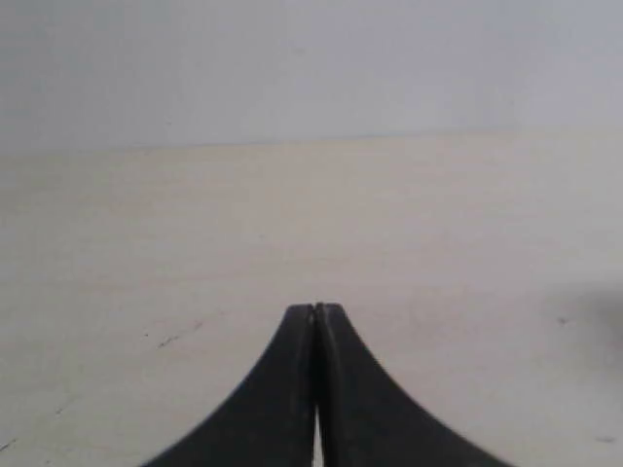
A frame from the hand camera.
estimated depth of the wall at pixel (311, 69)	64 cm
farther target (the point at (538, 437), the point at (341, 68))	the point at (341, 68)
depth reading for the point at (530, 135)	75 cm
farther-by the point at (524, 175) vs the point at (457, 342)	25 cm
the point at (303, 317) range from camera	11 cm
